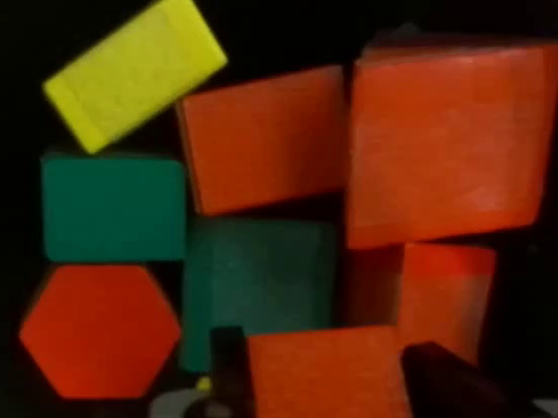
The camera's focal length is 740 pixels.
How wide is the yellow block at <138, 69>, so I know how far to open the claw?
I'd say 1.9 centimeters.
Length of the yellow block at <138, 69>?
I'd guess 3.7 centimeters.
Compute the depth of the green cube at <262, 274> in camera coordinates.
18.2 centimeters or so.
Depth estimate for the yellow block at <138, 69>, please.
15.9 centimeters, roughly.
